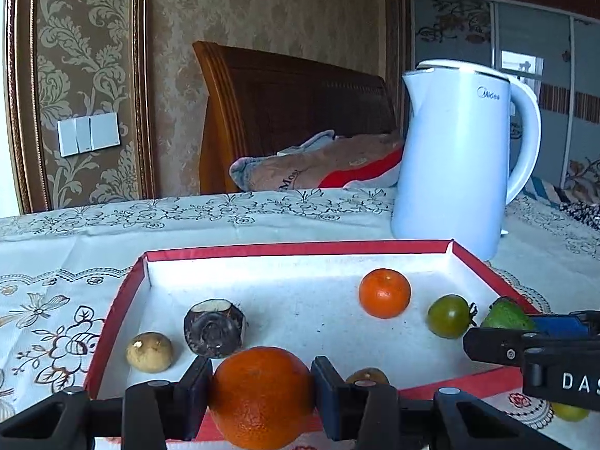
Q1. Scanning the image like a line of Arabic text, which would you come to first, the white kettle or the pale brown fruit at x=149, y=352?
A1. the white kettle

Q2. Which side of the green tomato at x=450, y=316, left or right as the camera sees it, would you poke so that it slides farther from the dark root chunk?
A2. left

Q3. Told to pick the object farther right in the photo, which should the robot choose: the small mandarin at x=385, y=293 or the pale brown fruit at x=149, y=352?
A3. the small mandarin

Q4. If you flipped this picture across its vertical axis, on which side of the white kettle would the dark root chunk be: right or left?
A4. right

